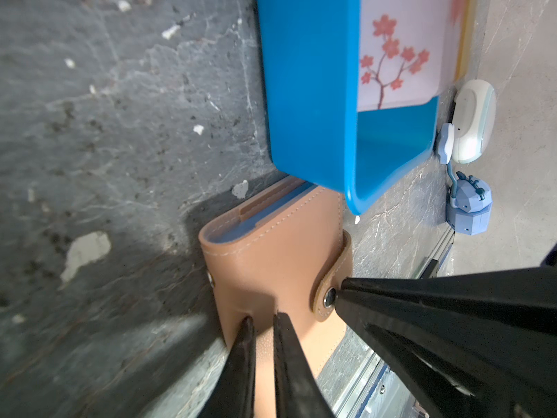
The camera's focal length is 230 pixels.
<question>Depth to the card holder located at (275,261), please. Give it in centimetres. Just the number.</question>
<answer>9.0</answer>
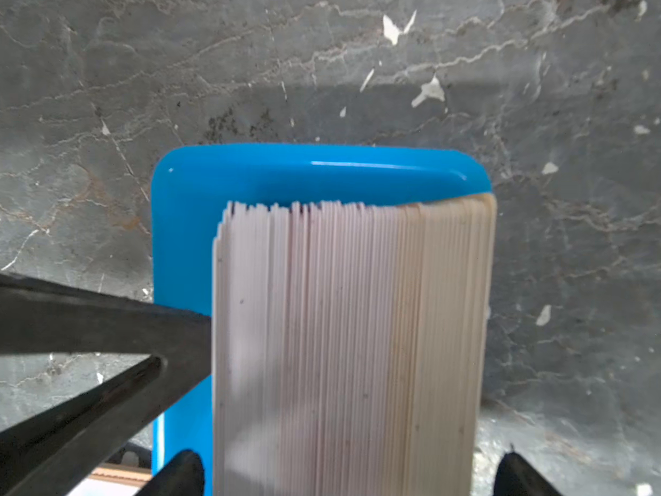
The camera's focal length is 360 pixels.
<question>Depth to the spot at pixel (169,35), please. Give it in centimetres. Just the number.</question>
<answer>15.4</answer>
